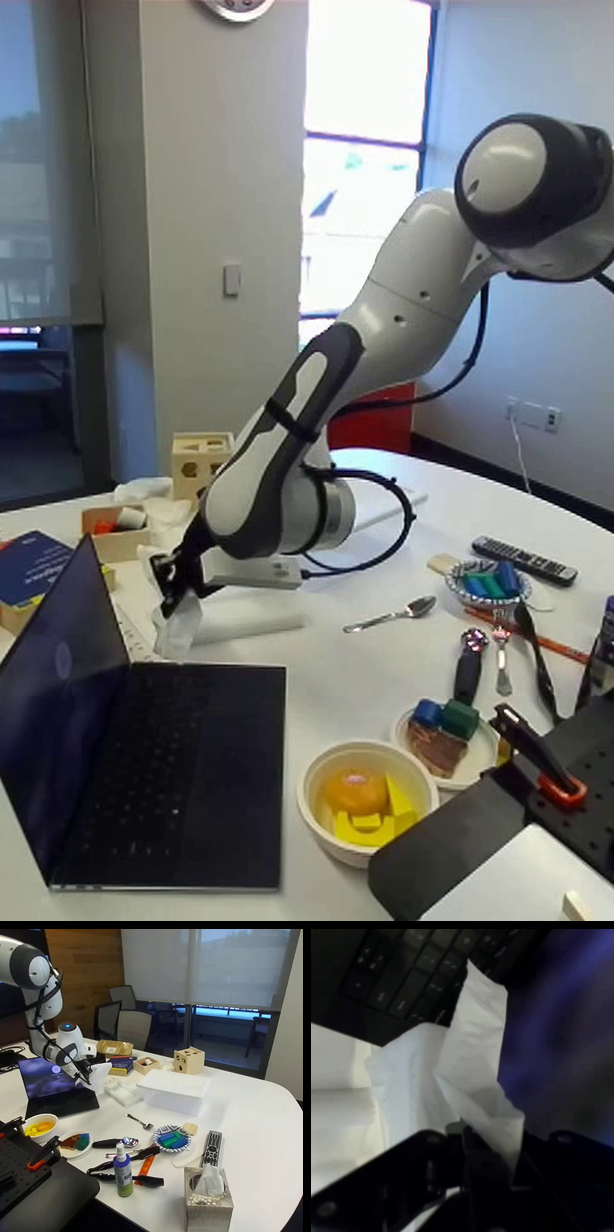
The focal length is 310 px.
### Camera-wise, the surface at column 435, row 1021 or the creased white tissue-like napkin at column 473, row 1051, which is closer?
The creased white tissue-like napkin at column 473, row 1051

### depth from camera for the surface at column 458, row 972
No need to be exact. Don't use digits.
Nine inches

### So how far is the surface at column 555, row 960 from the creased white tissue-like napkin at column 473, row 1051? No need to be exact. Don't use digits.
Five inches

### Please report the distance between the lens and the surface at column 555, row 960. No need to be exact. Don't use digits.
Ten inches

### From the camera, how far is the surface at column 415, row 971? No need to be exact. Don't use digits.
Nine inches

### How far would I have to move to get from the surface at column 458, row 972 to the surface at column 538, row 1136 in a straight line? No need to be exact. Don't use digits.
Five inches

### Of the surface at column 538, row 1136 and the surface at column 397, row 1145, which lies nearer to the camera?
The surface at column 397, row 1145

